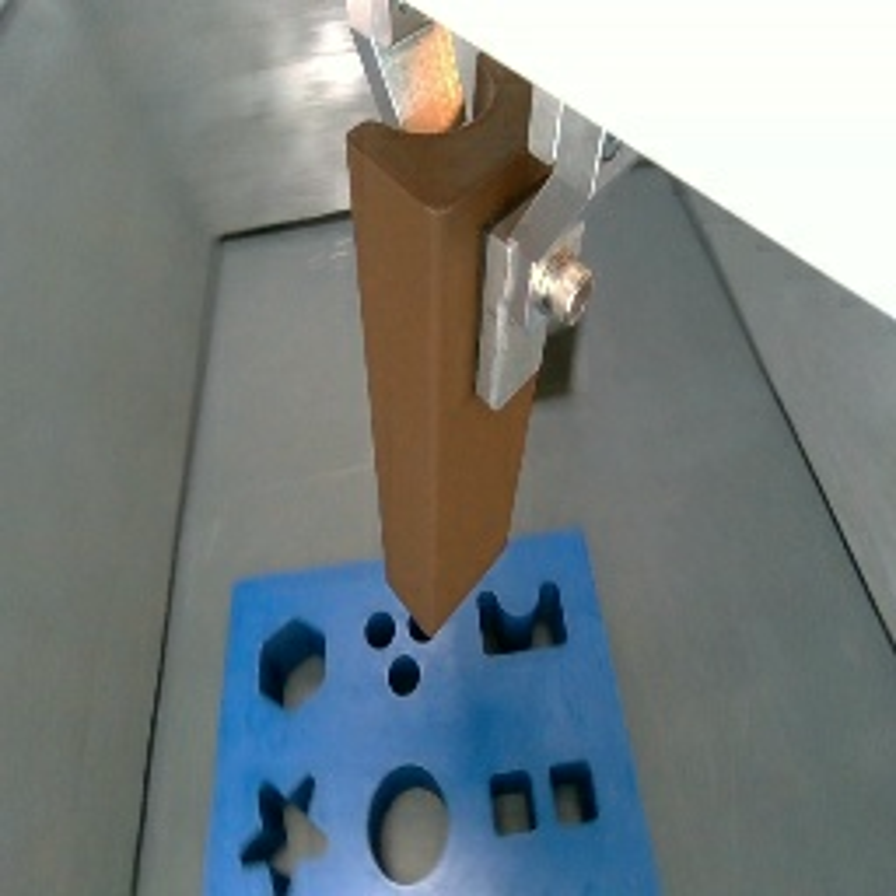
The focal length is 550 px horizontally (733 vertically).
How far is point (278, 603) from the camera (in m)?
0.347
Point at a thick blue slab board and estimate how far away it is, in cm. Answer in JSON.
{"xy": [477, 719], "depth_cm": 30.9}
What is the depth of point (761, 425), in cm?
44.6
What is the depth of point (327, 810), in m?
0.293
